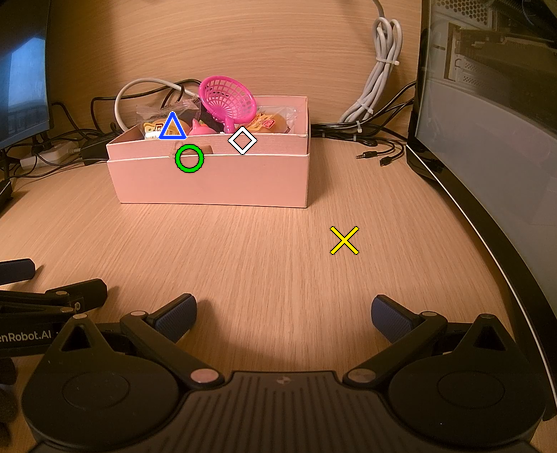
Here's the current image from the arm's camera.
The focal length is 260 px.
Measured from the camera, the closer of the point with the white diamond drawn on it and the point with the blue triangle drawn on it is the point with the white diamond drawn on it.
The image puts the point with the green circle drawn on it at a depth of 0.22 m.
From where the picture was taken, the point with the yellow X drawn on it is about 0.21 m away.
